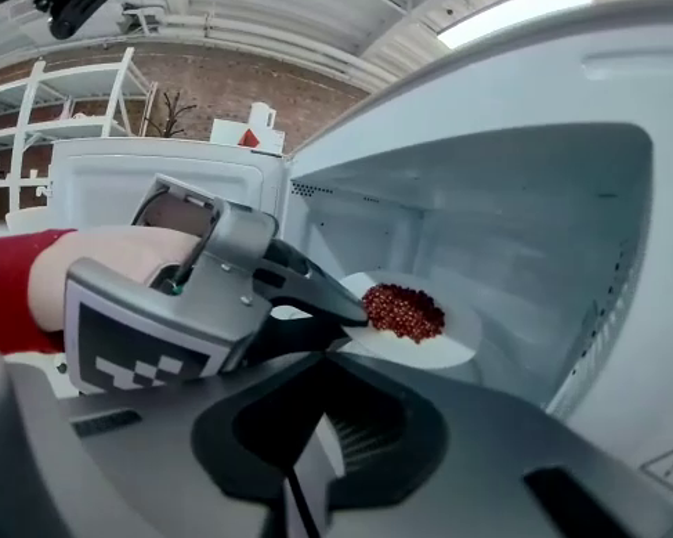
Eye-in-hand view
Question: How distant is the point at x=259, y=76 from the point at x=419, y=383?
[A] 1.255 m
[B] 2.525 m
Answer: [B] 2.525 m

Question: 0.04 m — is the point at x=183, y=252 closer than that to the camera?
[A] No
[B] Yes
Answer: [A] No

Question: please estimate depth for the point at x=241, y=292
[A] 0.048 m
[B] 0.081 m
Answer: [B] 0.081 m

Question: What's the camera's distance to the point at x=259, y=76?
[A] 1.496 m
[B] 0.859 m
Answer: [A] 1.496 m

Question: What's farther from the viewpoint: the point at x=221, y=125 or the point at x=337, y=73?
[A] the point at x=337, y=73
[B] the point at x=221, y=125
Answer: [A] the point at x=337, y=73

